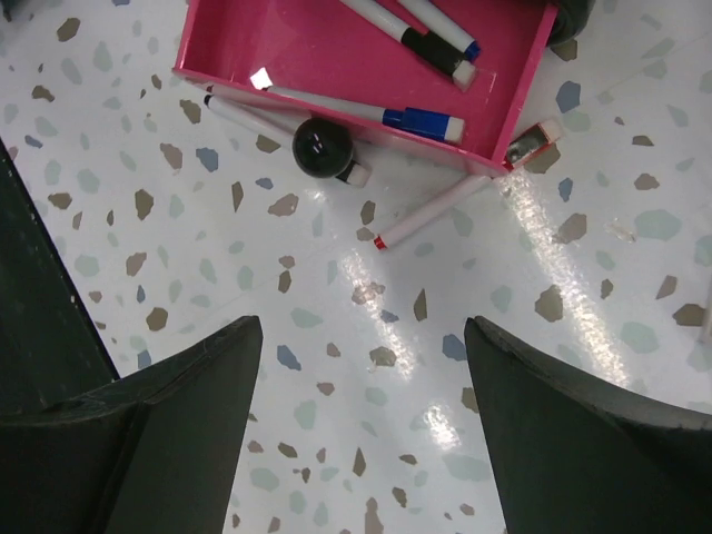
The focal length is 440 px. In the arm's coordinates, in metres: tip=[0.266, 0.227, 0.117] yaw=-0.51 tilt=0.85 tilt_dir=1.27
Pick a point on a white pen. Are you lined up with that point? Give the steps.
White pen: at (431, 47)
Where the gripper would land, going straight down: (406, 295)
Offset right in the image ≈ 0.017 m
Offset up in the image ≈ 0.124 m
Image right, in the arm's axes = (cos(yaw), sin(yaw)) = (cos(-0.51), sin(-0.51)) = (0.873, -0.488)
Image up, in the arm's axes = (-sin(yaw), cos(yaw)) = (0.488, 0.873)
Move = offset right × image right + offset up × image up = 0.017 × (0.873, -0.488) + 0.124 × (0.488, 0.873) = (0.075, 0.100) m
Target = tip + move = (0.266, 0.227) + (0.075, 0.100) = (0.341, 0.327) m
Distance to move = √(0.075² + 0.100²) = 0.125 m
Lined up (within 0.02 m)? 0.125 ≥ 0.02, so no
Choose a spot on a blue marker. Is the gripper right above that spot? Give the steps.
Blue marker: at (431, 125)
Where the gripper would land, going straight down: (406, 295)
Offset right in the image ≈ 0.017 m
Offset up in the image ≈ 0.086 m
Image right, in the arm's axes = (cos(yaw), sin(yaw)) = (cos(-0.51), sin(-0.51)) = (0.873, -0.488)
Image up, in the arm's axes = (-sin(yaw), cos(yaw)) = (0.488, 0.873)
Move = offset right × image right + offset up × image up = 0.017 × (0.873, -0.488) + 0.086 × (0.488, 0.873) = (0.057, 0.067) m
Target = tip + move = (0.266, 0.227) + (0.057, 0.067) = (0.323, 0.294) m
Distance to move = √(0.057² + 0.067²) = 0.088 m
Lined up (within 0.02 m)? 0.088 ≥ 0.02, so no
